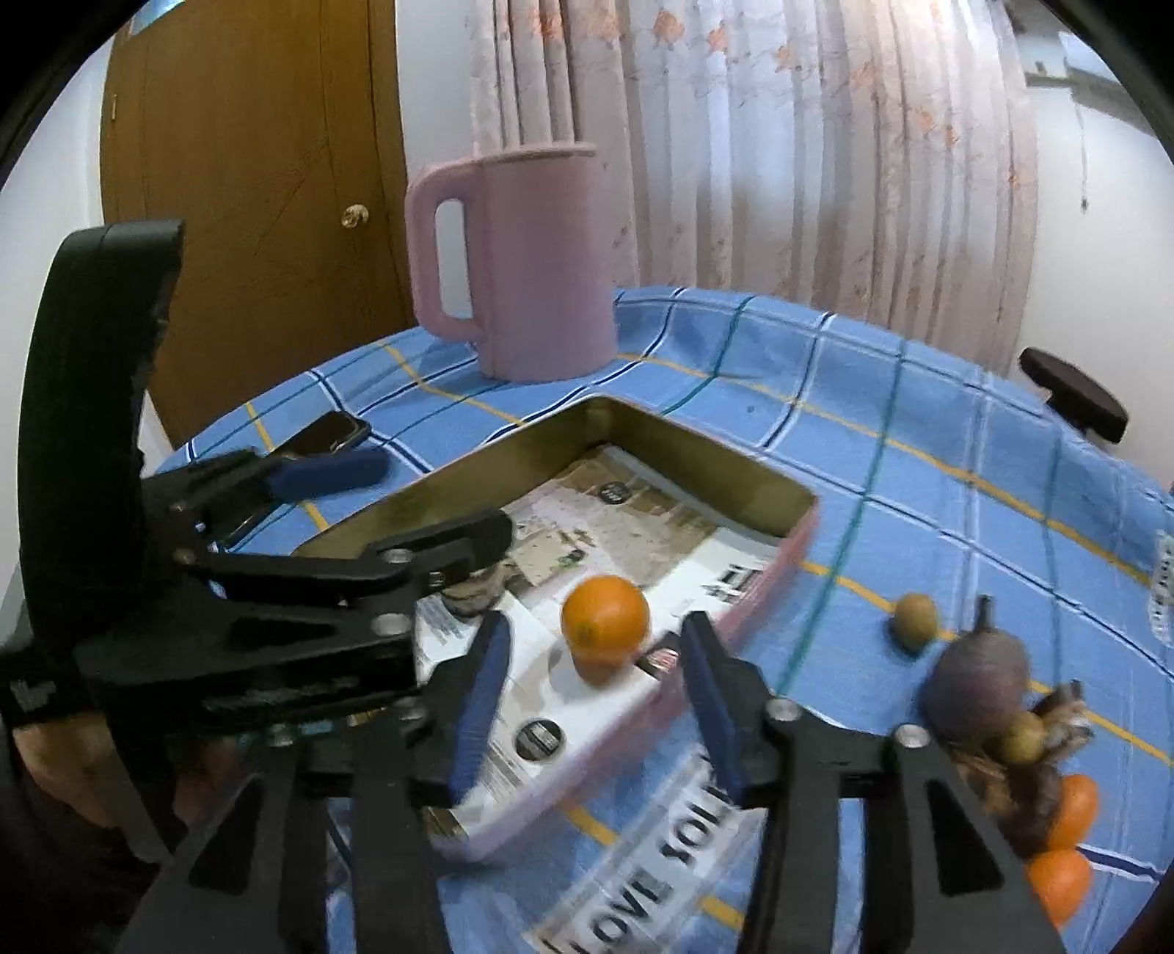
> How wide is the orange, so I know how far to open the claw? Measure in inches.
1.2
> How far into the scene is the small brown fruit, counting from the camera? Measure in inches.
6.2
